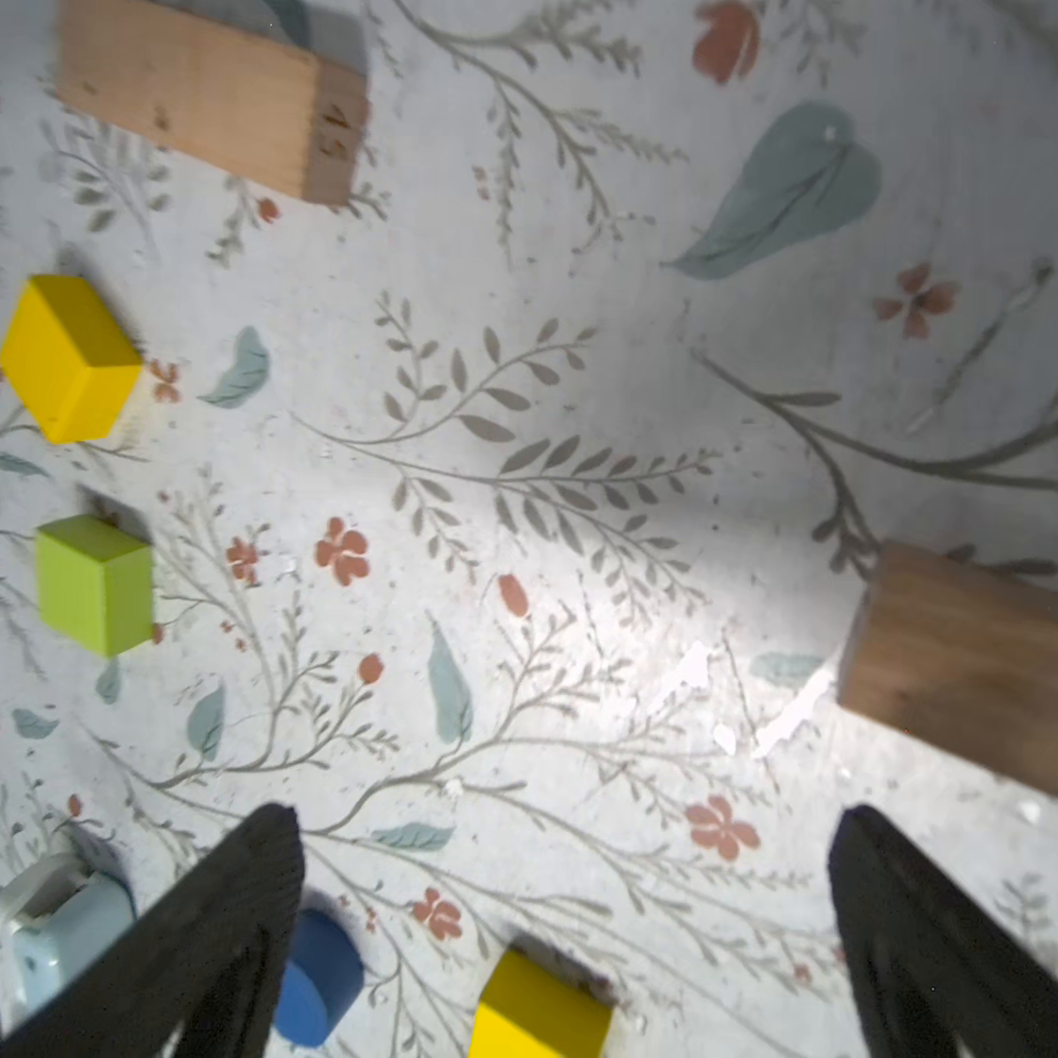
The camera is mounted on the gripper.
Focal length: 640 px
Q1. Suppose a caption reads 'the yellow block at 534,1016 appears on the right side of the yellow cube at 67,351'. Is the caption in error?
1. no
2. yes
A1. 1

Q2. If the arm carries something sideways from the yellow block at 534,1016 to the yellow cube at 67,351, which direction does it move across the picture, right or left?
1. right
2. left
A2. 2

Q3. When a scanner sweeps this picture from top to bottom, does it reach the yellow cube at 67,351 earlier than the green block at 93,564?
1. yes
2. no
A3. 1

Q4. If you covered the half of the photo that does show the green block at 93,564, which half would stay visible, left or right?
1. right
2. left
A4. 1

Q5. To find the green block at 93,564 in a copy of this photo rotated 180 degrees, should you look on the right or left?
1. right
2. left
A5. 1

Q6. Sweeping upward from the bottom border of the picture, would the green block at 93,564 be reached after the yellow cube at 67,351?
1. yes
2. no
A6. 2

